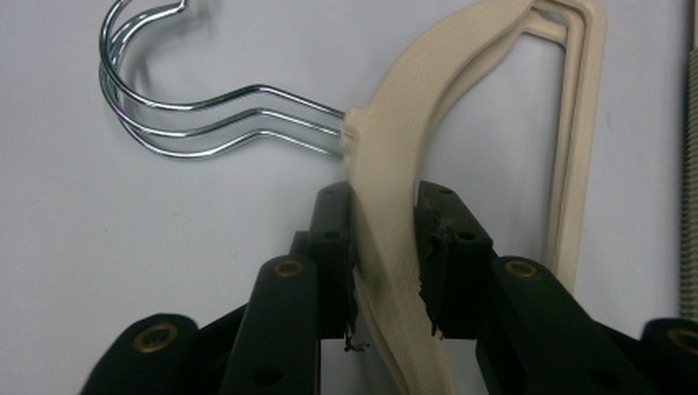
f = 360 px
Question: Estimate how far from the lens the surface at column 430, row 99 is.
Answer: 3.7 inches

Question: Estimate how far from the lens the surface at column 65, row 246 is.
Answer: 3.9 inches

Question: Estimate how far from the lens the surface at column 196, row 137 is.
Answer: 4.4 inches

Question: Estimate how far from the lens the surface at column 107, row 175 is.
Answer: 4.2 inches

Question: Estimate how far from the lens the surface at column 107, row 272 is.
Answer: 3.9 inches

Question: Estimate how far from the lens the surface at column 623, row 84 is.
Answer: 5.3 inches

